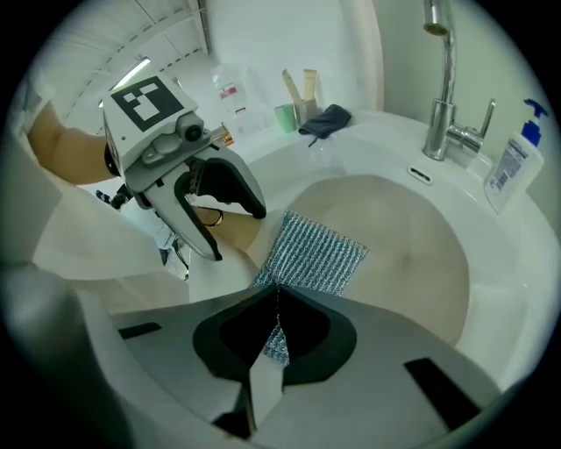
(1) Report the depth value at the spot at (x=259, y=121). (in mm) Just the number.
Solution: 1187
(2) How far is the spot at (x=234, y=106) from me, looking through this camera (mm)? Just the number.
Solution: 1006
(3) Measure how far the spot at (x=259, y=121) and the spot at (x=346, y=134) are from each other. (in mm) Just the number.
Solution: 1289
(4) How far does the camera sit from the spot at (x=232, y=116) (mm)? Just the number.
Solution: 1062
